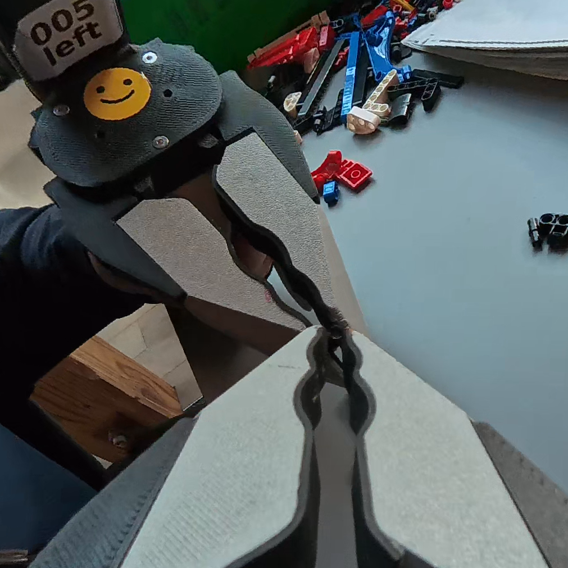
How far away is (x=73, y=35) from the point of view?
19.3cm

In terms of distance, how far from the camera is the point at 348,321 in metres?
0.16

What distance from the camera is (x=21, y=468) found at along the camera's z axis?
28.0 centimetres

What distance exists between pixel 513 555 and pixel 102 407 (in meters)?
1.09

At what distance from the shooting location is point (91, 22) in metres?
0.19

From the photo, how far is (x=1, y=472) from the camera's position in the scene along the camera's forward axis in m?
0.27

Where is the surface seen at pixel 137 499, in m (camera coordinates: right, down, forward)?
(-0.025, 0.037, 0.074)

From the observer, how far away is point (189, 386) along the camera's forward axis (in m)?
1.30

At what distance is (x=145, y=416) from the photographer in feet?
3.56

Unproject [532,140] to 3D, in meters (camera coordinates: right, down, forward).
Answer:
(0.146, -0.080, 0.271)

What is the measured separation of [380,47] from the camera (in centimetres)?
40.3

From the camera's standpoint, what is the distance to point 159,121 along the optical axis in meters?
0.19

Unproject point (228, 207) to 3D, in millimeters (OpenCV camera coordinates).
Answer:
(-19, -26, 182)
